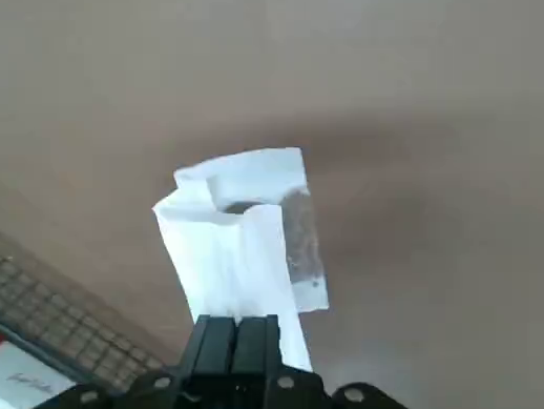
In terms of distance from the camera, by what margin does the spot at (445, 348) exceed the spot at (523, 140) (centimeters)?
5.0 cm.
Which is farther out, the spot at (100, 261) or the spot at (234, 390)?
The spot at (100, 261).
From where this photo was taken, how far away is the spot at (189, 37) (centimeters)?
22.1 cm.
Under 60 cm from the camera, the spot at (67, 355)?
Yes.
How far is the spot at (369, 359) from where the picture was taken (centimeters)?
28.2 cm.
